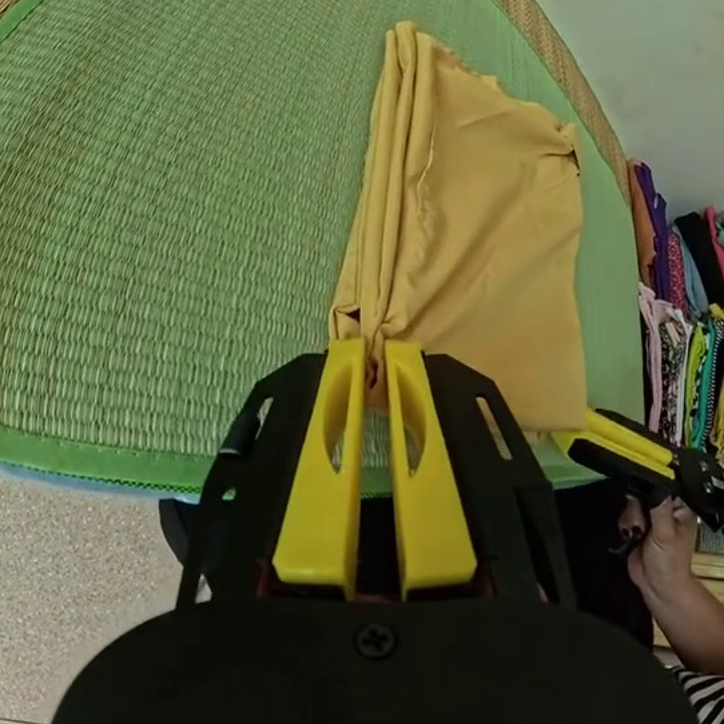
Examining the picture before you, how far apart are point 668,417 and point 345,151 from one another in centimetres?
126.8

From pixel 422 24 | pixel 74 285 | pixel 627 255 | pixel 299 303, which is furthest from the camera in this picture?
pixel 627 255

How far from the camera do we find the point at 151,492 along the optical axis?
182 mm

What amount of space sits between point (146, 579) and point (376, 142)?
1.015m

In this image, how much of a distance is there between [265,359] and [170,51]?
23.4 cm

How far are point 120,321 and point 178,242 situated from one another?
0.057 meters

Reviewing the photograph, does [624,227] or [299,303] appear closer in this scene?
[299,303]

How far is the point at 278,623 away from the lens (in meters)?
0.050

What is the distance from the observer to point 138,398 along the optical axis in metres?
0.182

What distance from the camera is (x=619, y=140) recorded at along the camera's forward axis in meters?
1.169

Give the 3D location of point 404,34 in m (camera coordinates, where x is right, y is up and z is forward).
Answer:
(0.043, 0.365, 0.323)

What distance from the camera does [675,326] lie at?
991mm

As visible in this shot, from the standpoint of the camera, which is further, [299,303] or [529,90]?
[529,90]

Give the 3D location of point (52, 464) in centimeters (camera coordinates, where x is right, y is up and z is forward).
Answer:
(-15.8, -5.1, 15.0)

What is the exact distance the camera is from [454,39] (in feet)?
1.391

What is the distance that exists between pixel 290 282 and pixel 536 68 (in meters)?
0.826

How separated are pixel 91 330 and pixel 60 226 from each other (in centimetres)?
6.0

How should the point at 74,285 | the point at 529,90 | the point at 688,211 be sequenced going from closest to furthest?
the point at 74,285
the point at 529,90
the point at 688,211

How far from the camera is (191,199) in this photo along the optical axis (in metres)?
0.207

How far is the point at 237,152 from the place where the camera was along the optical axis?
0.746 ft

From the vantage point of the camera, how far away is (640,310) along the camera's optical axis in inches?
41.05

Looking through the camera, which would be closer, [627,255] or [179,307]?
[179,307]

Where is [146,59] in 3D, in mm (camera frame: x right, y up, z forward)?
(-148, 204, 181)
